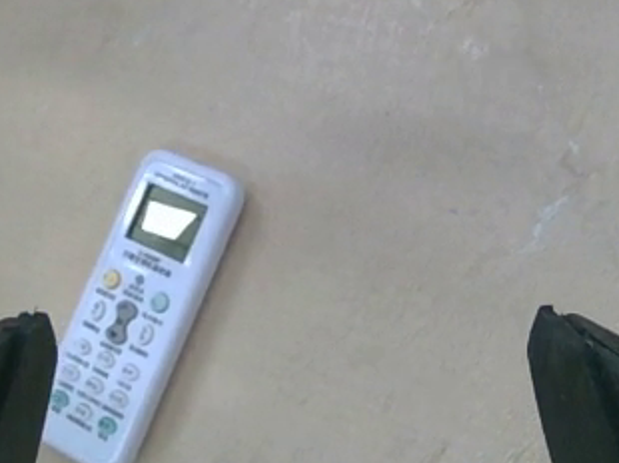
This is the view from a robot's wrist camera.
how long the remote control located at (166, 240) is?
0.130 meters
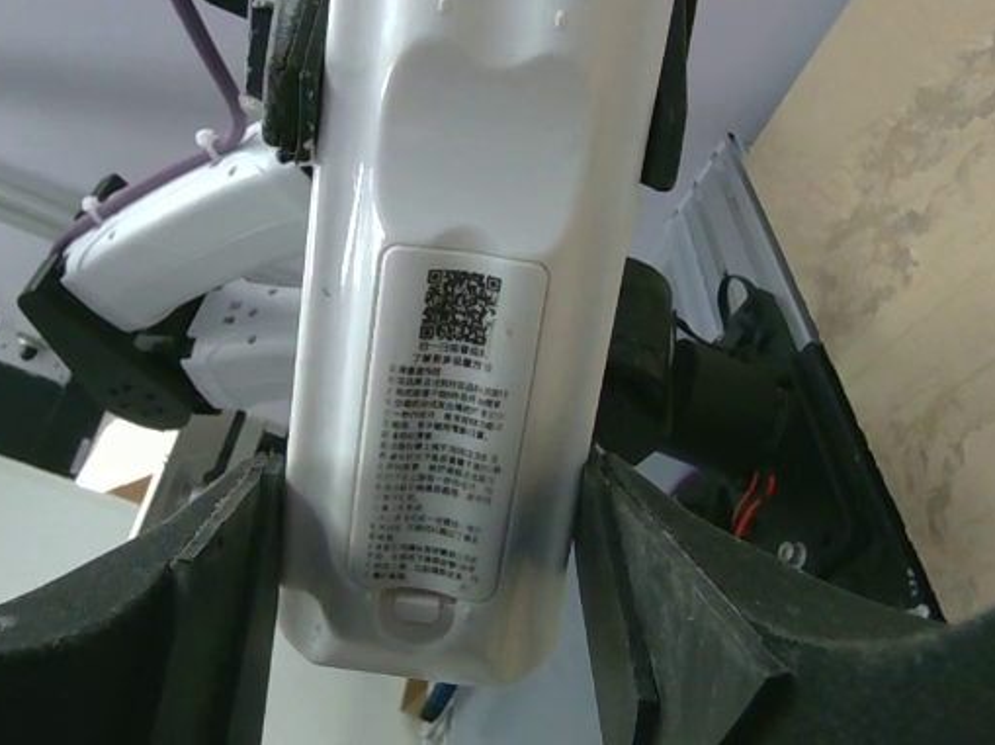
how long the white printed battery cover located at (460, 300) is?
0.050 meters
